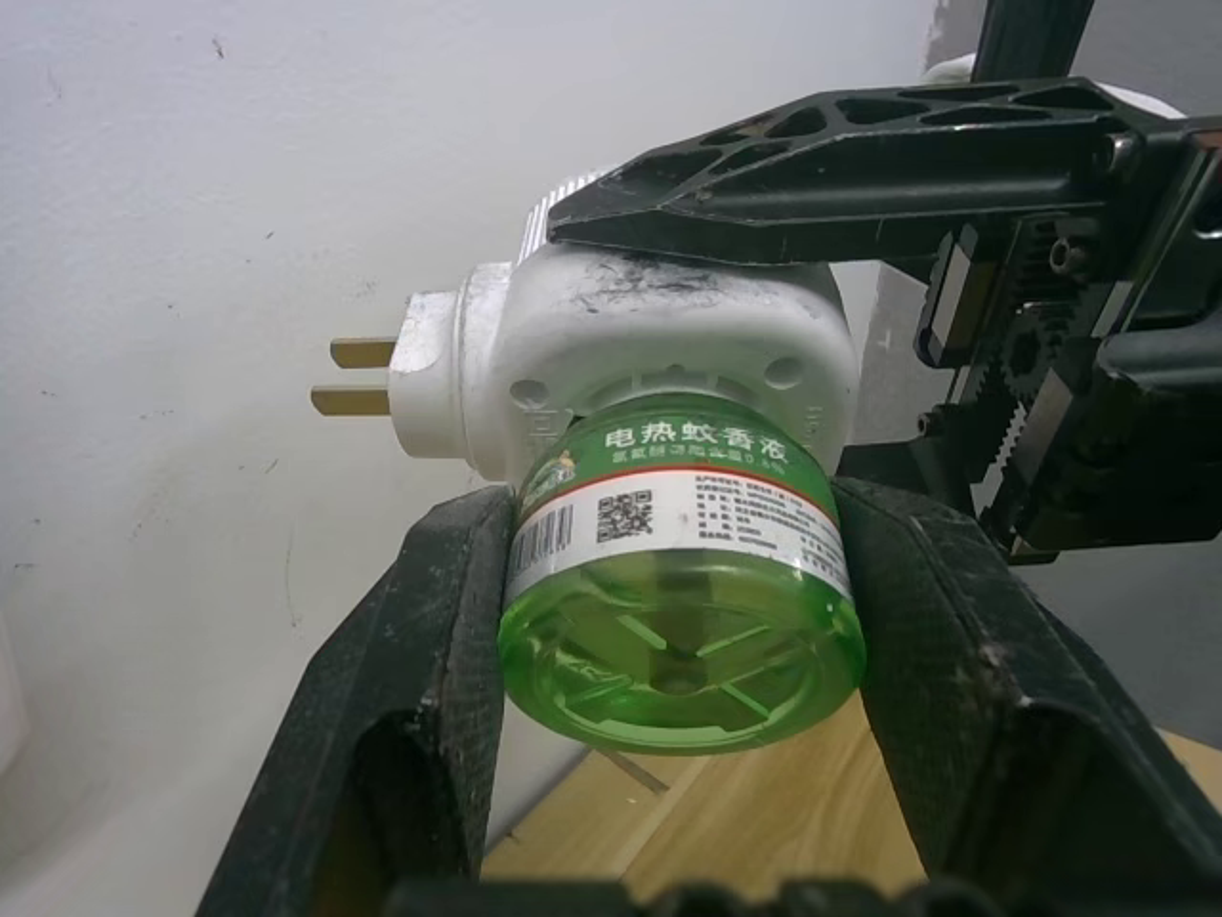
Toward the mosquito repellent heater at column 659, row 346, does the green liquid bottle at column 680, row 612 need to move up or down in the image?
Up.
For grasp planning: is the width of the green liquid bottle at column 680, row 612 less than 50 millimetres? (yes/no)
Yes.
